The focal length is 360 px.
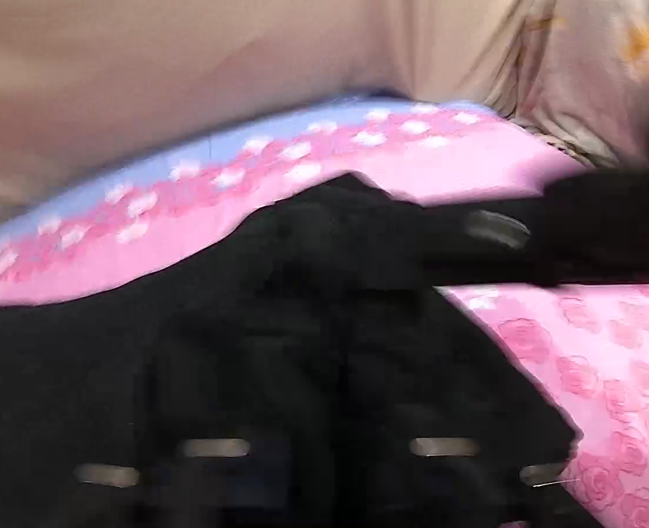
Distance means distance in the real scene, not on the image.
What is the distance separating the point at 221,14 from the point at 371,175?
26.9 centimetres

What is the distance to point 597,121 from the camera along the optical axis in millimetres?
452

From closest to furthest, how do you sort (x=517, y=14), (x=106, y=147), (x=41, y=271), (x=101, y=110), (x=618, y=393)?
(x=618, y=393), (x=41, y=271), (x=101, y=110), (x=106, y=147), (x=517, y=14)

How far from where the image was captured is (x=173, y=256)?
28.3 centimetres

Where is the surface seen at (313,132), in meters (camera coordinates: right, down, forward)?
(-0.015, -0.179, 0.467)

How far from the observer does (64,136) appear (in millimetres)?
357

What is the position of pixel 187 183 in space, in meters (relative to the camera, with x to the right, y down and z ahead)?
(-0.153, -0.092, 0.379)

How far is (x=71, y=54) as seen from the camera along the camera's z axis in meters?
0.28

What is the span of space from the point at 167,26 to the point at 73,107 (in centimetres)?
15.0

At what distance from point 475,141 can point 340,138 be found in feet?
0.64

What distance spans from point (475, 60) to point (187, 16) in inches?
19.03

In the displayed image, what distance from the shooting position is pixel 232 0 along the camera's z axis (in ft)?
1.09

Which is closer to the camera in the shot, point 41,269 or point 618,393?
point 618,393

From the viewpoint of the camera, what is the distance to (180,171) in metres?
0.40

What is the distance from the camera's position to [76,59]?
28.5 cm

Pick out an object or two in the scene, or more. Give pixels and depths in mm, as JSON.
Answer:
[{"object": "pale floral pillow", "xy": [593, 43], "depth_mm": 379}, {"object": "pink rose bedsheet", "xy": [622, 365], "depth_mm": 178}]

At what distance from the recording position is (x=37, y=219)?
0.35 meters

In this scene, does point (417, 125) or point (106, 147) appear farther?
point (417, 125)
